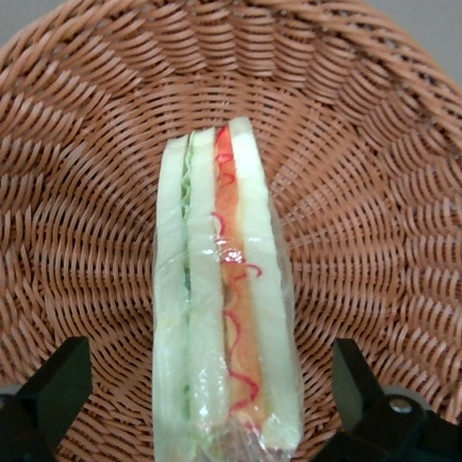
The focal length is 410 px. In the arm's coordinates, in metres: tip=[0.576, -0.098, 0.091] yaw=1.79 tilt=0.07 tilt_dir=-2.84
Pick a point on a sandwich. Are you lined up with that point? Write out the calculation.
Sandwich: at (221, 302)
Going straight down, the gripper lands at: (215, 344)
Gap right in the image ≈ 0.004 m
Gap up in the image ≈ 0.023 m
Image right, in the arm's axes = (cos(yaw), sin(yaw)) = (cos(1.79), sin(1.79)) = (-0.217, 0.976)
Image up, in the arm's axes = (-sin(yaw), cos(yaw)) = (-0.976, -0.217)
Move = gap right · image right + gap up · image up = 0.004 · (-0.217, 0.976) + 0.023 · (-0.976, -0.217) = (-0.023, -0.001) m
Goal = tip + move = (0.576, -0.098) + (-0.023, -0.001) = (0.553, -0.099) m
Distance to move = √((-0.023)² + (-0.001)²) = 0.023 m
Lined up (within 0.02 m)? 0.023 ≥ 0.02, so no
